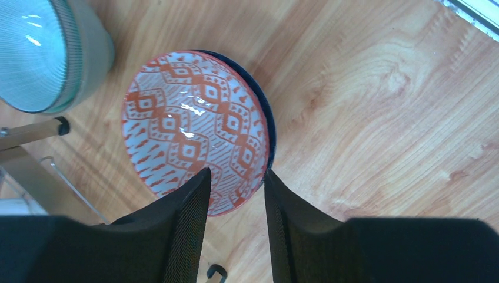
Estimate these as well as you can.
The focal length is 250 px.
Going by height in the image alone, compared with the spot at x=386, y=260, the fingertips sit higher.
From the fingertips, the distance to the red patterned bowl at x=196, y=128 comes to 7 centimetres.
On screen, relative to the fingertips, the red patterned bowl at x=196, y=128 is higher.
